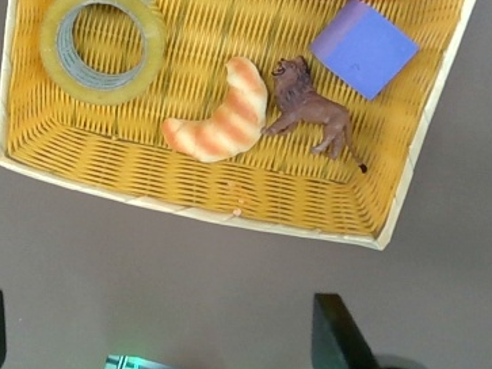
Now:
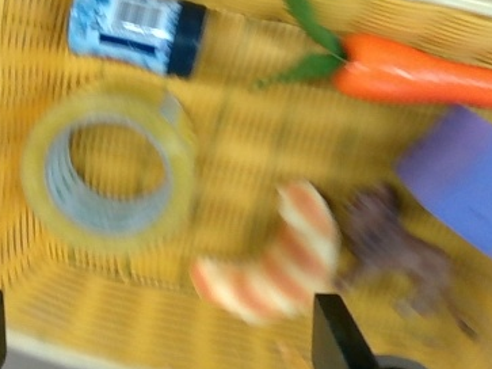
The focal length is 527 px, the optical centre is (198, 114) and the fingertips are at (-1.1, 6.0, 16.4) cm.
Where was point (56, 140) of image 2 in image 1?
[64, 19]
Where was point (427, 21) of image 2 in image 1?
out of view
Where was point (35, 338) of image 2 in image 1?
[48, 171]
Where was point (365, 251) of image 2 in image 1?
[285, 104]
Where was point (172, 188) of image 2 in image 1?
[148, 57]
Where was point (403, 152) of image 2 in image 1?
[314, 35]
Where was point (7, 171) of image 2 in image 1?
[29, 46]
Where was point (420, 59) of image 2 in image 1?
out of view
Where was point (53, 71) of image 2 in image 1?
out of view
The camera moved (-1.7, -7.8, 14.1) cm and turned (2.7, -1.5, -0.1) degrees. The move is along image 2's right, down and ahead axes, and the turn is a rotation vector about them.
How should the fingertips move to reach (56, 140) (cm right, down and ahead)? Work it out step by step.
Same point in image 1: (64, 19)
Lens distortion: small
Corrected for the turn = (64, 19) rotated by (-2.7, 1.5, 0.1) degrees = (80, 45)
Parallax in y = 45 - 140 = -95 px
Pixels from centre = 45 - 114 = -69 px
Depth = (focal length * move down - pixels from centre * move ahead) / parallax = (527 * (-7.8) - (-69) * 14.1) / (-95) = (-4110.6 - (-972.9)) / (-95) = -3137.7 / (-95) = 33.0 cm
Right of the camera = (x - centre x) * depth / focal length = (56 - 198) * 33.0 / 527 = -8.9 cm
Down from the camera = (y - centre y) * depth / focal length = (140 - 114) * 33.0 / 527 = 1.6 cm
Offset = (right, down, depth) - fingertips = (-8.9, 1.6, 33.0) - (-1.1, 6.0, 16.4) = (-7.8, -4.4, 16.6) cm
Would the fingertips close on that exact spot? no
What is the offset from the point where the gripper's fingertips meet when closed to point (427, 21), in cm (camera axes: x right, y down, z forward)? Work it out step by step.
Same point in image 1: out of view, so can't triangulate
Depth ~ 29.1 cm
Right of the camera ~ 12.8 cm
Down from the camera ~ -5.2 cm
Offset = (right, down, depth) - fingertips = (12.8, -5.2, 29.1) - (-1.1, 6.0, 16.4) = (13.9, -11.2, 12.7) cm
Would the fingertips close on that exact spot? no
